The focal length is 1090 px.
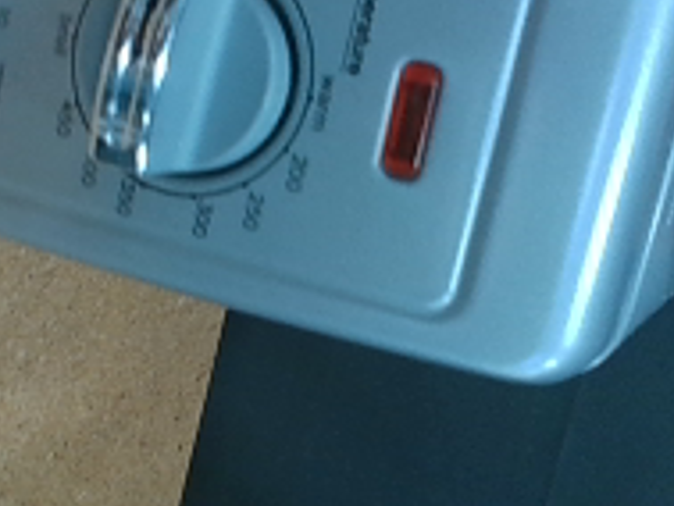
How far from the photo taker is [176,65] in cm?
16.5

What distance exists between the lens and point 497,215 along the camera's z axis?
0.176 metres

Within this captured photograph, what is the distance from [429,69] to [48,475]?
376 mm

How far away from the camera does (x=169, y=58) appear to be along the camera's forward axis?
16.4cm

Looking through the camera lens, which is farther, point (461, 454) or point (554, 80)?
point (461, 454)

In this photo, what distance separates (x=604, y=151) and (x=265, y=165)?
55mm

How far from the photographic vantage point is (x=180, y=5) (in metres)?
0.163

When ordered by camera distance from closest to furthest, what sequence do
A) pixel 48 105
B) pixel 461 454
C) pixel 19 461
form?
1. pixel 48 105
2. pixel 19 461
3. pixel 461 454

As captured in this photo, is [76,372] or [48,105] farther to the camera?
[76,372]

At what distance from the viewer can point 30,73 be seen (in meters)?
0.191

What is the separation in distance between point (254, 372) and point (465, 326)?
42.0 cm

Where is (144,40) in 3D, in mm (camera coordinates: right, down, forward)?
(-29, -32, 162)

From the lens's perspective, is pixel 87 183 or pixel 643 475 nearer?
pixel 87 183

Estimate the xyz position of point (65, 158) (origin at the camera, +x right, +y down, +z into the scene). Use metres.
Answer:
(-0.048, -0.017, 0.191)

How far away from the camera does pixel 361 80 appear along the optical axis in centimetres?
17.6

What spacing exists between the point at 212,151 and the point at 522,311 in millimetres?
57

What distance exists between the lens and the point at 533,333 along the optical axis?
0.585 feet

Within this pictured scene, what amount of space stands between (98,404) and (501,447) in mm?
190

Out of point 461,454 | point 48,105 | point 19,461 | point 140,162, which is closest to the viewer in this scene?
point 140,162

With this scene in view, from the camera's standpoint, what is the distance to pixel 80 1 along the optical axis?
18.6 cm

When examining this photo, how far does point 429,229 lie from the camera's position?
0.178 metres

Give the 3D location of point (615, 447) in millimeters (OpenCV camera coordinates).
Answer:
(124, 87, 497)
